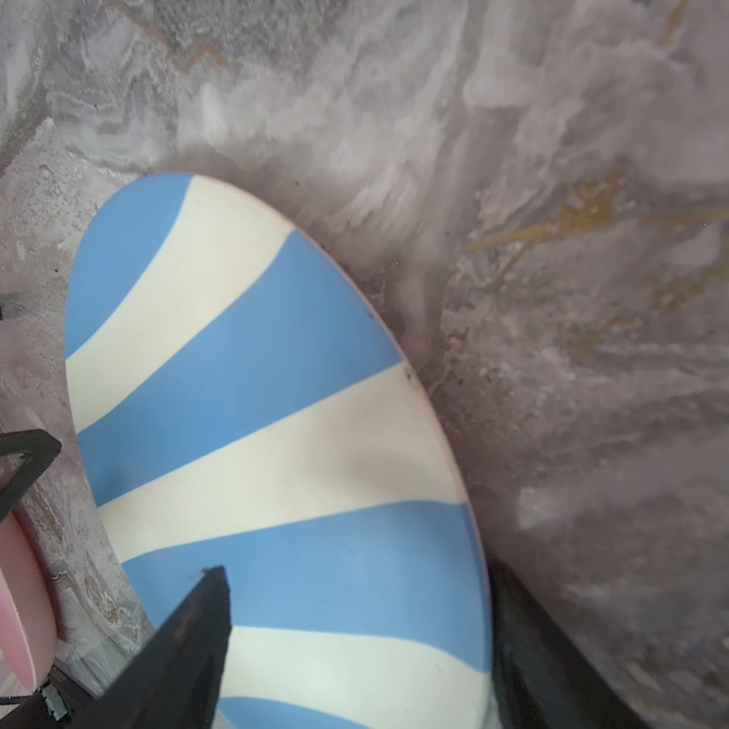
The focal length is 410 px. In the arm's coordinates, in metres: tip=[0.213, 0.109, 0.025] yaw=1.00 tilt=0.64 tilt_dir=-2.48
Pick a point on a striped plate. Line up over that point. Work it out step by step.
Striped plate: pixel (263, 446)
Going straight down, the gripper lands at: (381, 559)
Error right in the image ≈ -0.042 m
Error up in the image ≈ 0.018 m
Image right, in the arm's axes = (cos(yaw), sin(yaw)) = (cos(1.00), sin(1.00)) = (0.540, 0.841)
Image up, in the arm's axes = (-sin(yaw), cos(yaw)) = (-0.841, 0.540)
Move = error right × image right + error up × image up = -0.042 × (0.540, 0.841) + 0.018 × (-0.841, 0.540) = (-0.038, -0.026) m
Goal = tip + move = (0.213, 0.109) + (-0.038, -0.026) = (0.175, 0.083) m
Distance to move = √((-0.038)² + (-0.026)²) = 0.046 m
Lined up before moving (within 0.02 m)? 0.046 ≥ 0.02, so no
